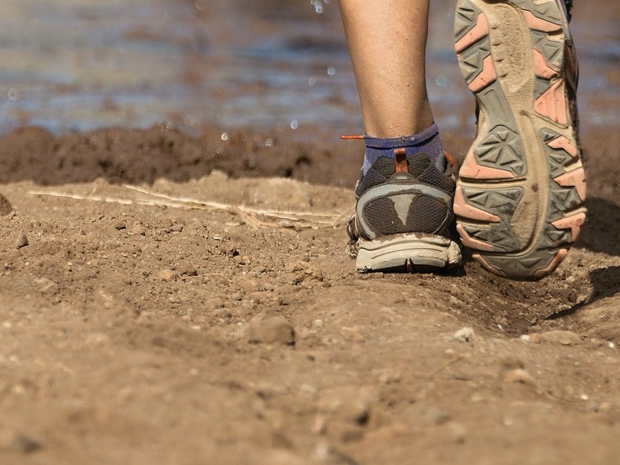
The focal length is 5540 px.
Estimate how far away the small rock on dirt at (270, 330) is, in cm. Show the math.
Edge pixels: (246, 328), (295, 331)
True span ~ 4.1 cm
Apparent span = sqrt((295 - 246)**2 + (331 - 328)**2) = 49 px
Depth = focal length * true span / apparent span = 5540 * 4.1 / 49 = 463.6 cm
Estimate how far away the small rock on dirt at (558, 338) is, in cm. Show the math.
Edge pixels: (535, 335), (580, 340)
True span ~ 3.8 cm
Apparent span = sqrt((580 - 535)**2 + (340 - 335)**2) = 45 px
Depth = focal length * true span / apparent span = 5540 * 3.8 / 45 = 467.8 cm
